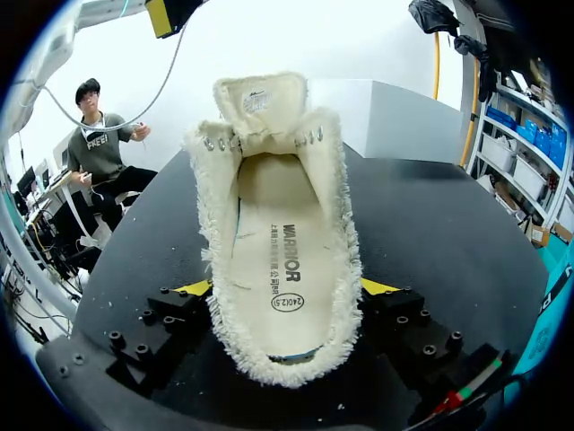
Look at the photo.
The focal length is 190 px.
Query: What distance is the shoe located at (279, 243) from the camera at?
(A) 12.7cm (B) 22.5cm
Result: A
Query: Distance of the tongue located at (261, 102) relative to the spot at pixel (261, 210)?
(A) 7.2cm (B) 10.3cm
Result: B
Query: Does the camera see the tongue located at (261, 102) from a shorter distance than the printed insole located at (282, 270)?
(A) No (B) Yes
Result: A
